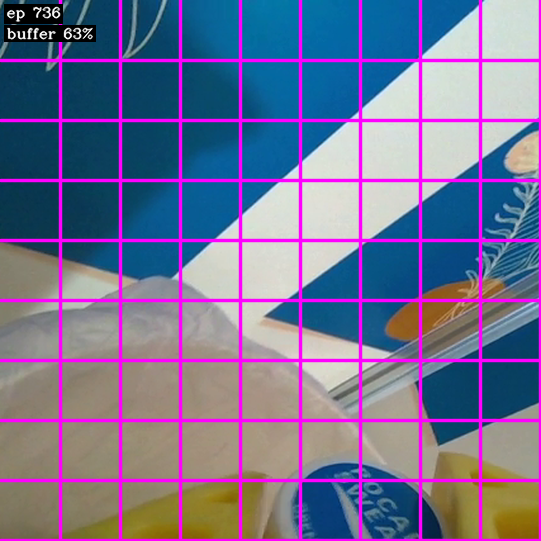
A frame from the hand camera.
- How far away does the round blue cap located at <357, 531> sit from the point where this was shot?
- around 7.1 cm
